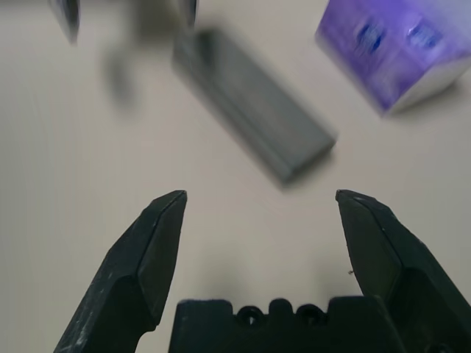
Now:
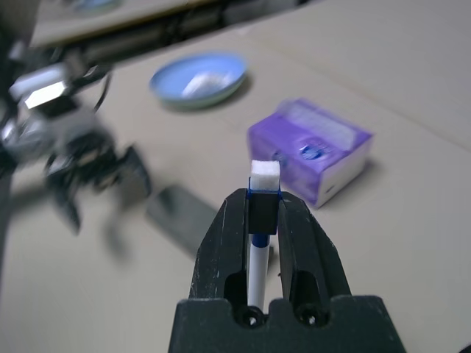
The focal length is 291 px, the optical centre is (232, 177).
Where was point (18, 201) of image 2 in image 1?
out of view
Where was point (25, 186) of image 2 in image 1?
out of view
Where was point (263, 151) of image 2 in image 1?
[346, 19]
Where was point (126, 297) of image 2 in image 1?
[135, 156]
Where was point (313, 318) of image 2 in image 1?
on the gripper
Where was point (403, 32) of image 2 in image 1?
out of view
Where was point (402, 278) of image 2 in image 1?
[464, 217]
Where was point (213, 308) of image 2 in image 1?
on the gripper
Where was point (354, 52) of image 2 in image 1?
out of view
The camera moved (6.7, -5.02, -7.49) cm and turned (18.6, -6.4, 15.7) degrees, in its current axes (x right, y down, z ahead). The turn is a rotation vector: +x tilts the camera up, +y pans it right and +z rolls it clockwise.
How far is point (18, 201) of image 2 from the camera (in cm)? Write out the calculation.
Same point in image 1: out of view, so can't triangulate
Depth by eye ≈ 40.8 cm
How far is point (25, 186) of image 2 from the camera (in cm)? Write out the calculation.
Same point in image 1: out of view, so can't triangulate
Depth by eye ≈ 42.9 cm
